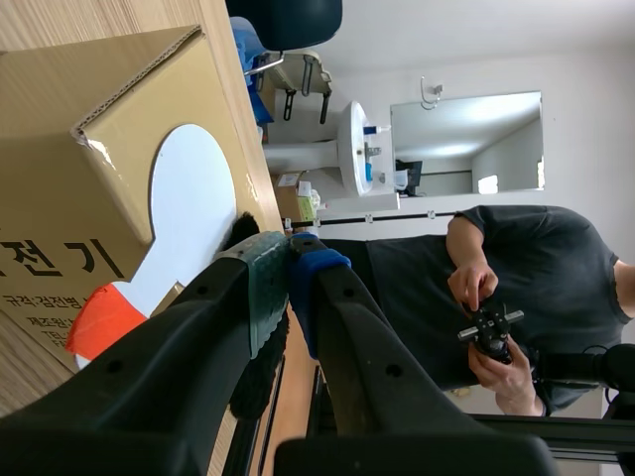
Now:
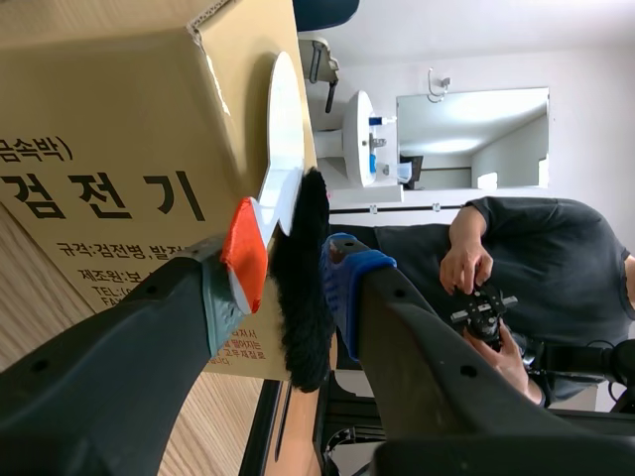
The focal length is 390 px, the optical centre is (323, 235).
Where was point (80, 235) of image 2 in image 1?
[22, 289]
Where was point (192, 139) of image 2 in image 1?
[97, 214]
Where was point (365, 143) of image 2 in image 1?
[360, 152]
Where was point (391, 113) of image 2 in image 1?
[385, 122]
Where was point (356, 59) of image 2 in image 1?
[349, 70]
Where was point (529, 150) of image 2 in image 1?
[527, 152]
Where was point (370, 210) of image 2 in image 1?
[366, 220]
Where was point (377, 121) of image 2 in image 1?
[372, 130]
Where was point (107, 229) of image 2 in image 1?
[43, 284]
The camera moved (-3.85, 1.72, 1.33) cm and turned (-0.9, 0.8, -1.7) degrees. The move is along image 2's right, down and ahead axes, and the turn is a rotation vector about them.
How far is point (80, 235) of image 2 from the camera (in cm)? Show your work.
Same point in image 1: (22, 289)
Lens distortion: too large to triangulate
Depth ≈ 15.4 cm
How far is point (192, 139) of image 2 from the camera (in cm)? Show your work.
Same point in image 1: (97, 214)
Lens distortion: small
With the camera's turn undone = (97, 214) rotated by (0.9, -0.8, 1.7) degrees = (90, 201)
Disparity in x = 90 − 192 = -102 px
Pixels from centre = 90 − 323 = -233 px
Depth = (focal length × move right − pixels from centre × move ahead) ÷ disparity = (390 × (-3.85) − (-233) × 1.33) ÷ (-102) = (-1501.5 − (-309.89)) ÷ (-102) = -1191.61 ÷ (-102) = 11.7 cm
